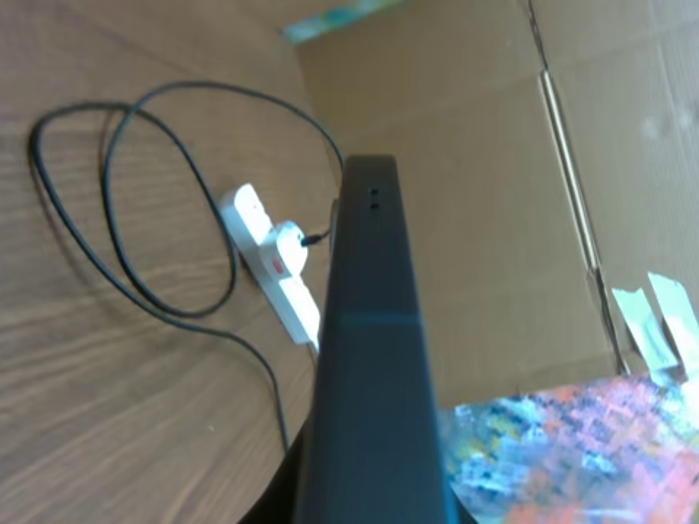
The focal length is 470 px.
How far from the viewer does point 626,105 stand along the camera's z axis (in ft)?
2.72

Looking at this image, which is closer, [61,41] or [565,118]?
[61,41]

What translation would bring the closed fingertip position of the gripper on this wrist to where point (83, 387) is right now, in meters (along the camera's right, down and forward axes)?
(-0.169, 0.045, 0.205)

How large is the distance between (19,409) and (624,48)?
0.98m

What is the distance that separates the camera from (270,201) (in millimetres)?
639

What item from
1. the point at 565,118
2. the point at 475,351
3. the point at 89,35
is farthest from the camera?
the point at 475,351

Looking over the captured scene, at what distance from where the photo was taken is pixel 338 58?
3.102 feet

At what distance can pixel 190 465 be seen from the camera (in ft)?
1.21

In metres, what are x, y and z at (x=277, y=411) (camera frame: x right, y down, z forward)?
(-0.077, 0.161, 0.512)

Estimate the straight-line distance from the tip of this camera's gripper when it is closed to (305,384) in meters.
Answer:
0.51

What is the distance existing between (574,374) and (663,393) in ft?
0.56

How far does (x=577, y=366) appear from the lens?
919 mm

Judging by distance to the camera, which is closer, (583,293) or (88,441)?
(88,441)

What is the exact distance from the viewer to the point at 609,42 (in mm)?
820

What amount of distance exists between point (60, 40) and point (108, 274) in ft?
0.60

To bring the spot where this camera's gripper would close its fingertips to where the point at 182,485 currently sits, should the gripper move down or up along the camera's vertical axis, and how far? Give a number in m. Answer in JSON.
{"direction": "down", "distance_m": 0.133}

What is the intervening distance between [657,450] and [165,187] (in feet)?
3.35

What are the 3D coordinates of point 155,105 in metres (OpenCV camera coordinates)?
(-0.184, -0.148, 0.454)

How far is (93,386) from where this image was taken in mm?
307

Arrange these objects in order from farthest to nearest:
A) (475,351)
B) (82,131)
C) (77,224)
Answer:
(475,351), (82,131), (77,224)

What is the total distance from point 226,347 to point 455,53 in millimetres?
718

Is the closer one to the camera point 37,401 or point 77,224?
point 37,401

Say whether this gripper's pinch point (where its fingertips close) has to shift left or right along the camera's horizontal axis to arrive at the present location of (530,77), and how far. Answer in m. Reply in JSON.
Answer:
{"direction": "right", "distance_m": 0.333}

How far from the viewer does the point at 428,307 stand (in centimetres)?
96.9

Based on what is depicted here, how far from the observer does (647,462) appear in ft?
3.02

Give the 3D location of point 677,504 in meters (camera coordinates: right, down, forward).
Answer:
(0.664, 0.491, 0.920)

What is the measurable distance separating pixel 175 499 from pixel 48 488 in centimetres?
10.2
